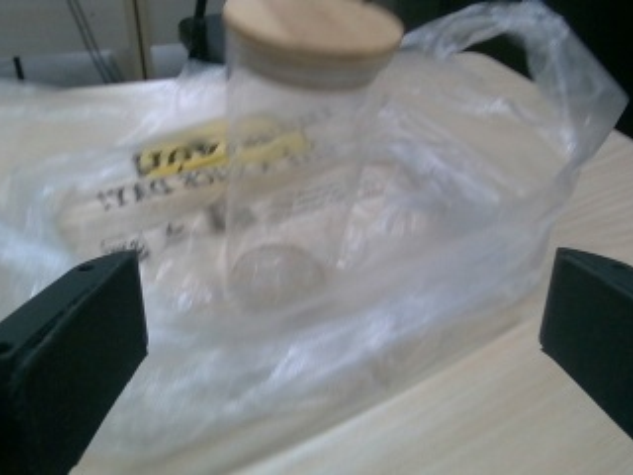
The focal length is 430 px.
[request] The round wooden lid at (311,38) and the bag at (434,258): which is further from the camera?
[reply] the bag
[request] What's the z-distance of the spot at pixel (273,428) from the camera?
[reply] 0.208 meters
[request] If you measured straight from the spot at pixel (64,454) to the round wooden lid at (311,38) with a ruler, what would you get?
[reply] 0.136 meters
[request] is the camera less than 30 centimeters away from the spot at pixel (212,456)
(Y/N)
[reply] Y
